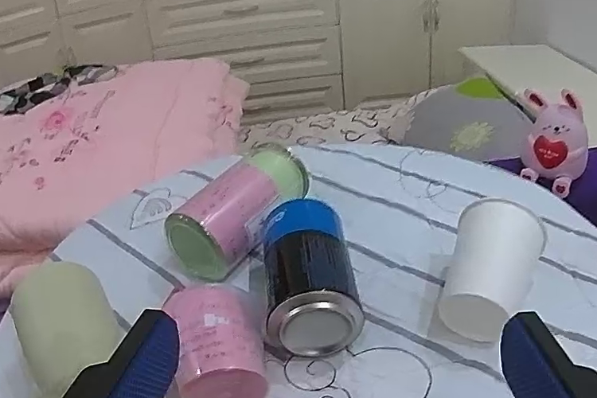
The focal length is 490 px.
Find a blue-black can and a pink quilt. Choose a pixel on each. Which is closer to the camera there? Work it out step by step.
Blue-black can: pixel (313, 299), depth ≈ 30.2 cm
Pink quilt: pixel (8, 185), depth ≈ 87.3 cm
Depths: 30.2 < 87.3
Answer: blue-black can
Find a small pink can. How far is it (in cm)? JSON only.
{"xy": [220, 379], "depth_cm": 26.1}
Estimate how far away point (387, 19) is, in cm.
198.0
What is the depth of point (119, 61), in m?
1.90
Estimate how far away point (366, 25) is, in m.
1.99
